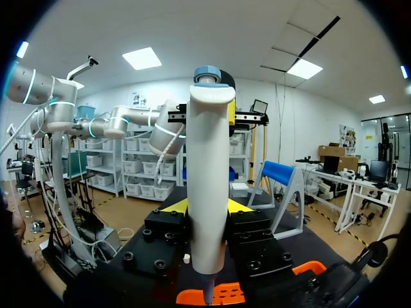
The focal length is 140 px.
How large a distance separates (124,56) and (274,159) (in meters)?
3.573

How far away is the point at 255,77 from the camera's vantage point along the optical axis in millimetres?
2535

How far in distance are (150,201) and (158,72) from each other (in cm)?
264.2

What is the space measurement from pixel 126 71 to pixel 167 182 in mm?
2527

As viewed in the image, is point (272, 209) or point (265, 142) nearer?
point (272, 209)

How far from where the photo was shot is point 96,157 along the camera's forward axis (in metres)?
2.430

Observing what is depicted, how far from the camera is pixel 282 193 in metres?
2.609

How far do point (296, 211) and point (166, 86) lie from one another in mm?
3652

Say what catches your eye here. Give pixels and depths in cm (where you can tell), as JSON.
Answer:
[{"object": "bin", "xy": [224, 294]}, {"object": "pipette", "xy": [206, 160], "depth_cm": 10.2}]

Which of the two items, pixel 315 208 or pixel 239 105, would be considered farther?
pixel 239 105

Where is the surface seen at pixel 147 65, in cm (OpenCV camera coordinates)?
(-116.9, -163.1, 204.2)

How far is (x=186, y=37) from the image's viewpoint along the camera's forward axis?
143.2 cm

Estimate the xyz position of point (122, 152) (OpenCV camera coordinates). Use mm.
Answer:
(-1645, 47, 2227)

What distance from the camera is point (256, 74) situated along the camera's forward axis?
2.388 meters

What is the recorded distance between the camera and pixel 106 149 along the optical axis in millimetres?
2221

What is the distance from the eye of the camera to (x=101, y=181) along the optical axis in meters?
2.333

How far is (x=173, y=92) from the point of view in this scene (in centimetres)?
271.6

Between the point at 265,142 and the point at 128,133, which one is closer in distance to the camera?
the point at 265,142
